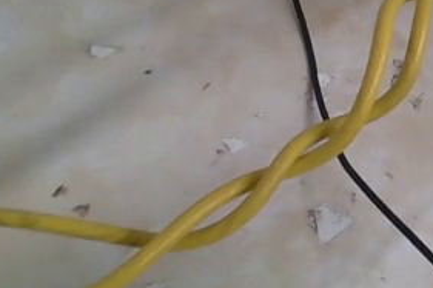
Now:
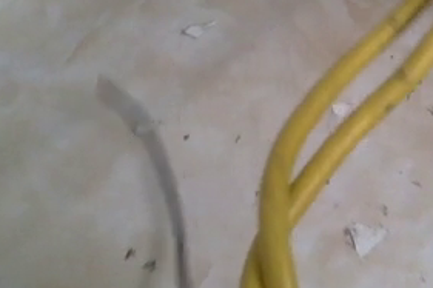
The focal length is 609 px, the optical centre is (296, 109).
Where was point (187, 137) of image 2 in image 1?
[149, 72]
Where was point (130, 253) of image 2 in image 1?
[60, 190]
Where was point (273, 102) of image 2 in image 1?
[251, 55]
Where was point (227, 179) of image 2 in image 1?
[187, 128]
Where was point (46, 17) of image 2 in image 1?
out of view
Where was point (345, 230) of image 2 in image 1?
[309, 211]
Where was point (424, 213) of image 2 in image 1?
[393, 207]
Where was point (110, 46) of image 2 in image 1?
out of view
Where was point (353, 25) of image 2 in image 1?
out of view
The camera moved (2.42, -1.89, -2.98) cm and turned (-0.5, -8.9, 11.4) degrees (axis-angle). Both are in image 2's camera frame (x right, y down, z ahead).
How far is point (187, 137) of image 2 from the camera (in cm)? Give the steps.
Match in image 1: (149, 72)
Lens distortion: small
Corrected for the turn = (149, 72) rotated by (0.5, 8.9, -11.4) degrees = (241, 88)
Parallax in x = 241 - 187 = 54 px
Pixels from centre = 241 - 296 = -55 px
Depth = (focal length * move right - pixels from centre * move ahead) / parallax = (609 * 2.42 - (-55) * (-2.98)) / 54 = (1473.78 - 163.9) / 54 = 1309.88 / 54 = 24.3 cm
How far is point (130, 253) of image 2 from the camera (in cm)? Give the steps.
Match in image 1: (60, 190)
Lens distortion: small
Corrected for the turn = (60, 190) rotated by (0.5, 8.9, -11.4) degrees = (182, 215)
Parallax in x = 182 - 130 = 52 px
Pixels from centre = 182 - 296 = -114 px
Depth = (focal length * move right - pixels from centre * move ahead) / parallax = (609 * 2.42 - (-114) * (-2.98)) / 52 = (1473.78 - 339.72) / 52 = 1134.06 / 52 = 21.8 cm
